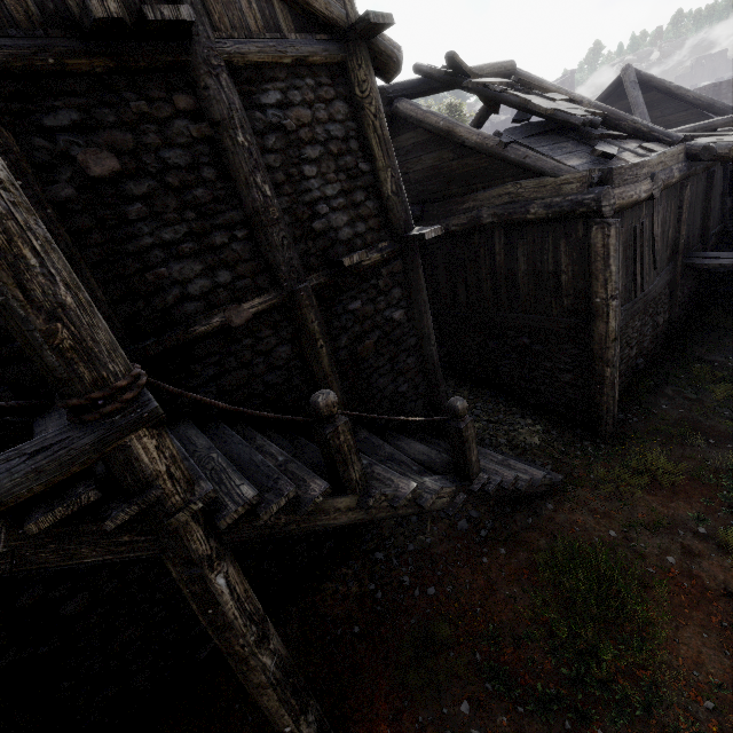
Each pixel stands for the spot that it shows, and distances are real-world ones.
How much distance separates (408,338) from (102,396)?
220 inches

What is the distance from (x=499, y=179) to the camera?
8094 millimetres

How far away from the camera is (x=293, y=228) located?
5273 mm

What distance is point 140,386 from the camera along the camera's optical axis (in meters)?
2.42

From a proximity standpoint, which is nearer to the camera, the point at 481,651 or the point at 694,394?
the point at 481,651

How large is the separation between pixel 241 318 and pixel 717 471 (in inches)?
354

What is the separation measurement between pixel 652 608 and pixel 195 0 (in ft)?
31.7

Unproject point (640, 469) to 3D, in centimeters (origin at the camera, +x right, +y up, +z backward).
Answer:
(544, -203, -727)

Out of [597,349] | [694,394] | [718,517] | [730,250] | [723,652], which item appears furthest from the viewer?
[730,250]

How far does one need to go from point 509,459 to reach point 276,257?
5.75m

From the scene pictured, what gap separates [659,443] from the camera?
771 cm

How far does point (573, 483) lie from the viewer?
7262 mm

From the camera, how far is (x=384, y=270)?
250 inches

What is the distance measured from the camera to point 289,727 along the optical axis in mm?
3680

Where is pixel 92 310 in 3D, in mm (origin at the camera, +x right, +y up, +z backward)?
(-1690, 342, -2258)

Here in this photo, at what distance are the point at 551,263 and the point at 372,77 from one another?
16.2 feet

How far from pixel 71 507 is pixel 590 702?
19.8 ft

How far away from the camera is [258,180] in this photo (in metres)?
4.72

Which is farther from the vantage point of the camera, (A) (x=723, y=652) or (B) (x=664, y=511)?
(B) (x=664, y=511)

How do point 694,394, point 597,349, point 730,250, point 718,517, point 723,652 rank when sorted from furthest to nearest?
1. point 730,250
2. point 694,394
3. point 597,349
4. point 718,517
5. point 723,652

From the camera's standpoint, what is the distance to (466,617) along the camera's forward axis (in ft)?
18.4

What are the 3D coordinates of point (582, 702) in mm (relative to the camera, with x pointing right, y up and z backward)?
(2658, -4138, -4512)

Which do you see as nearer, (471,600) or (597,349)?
(471,600)
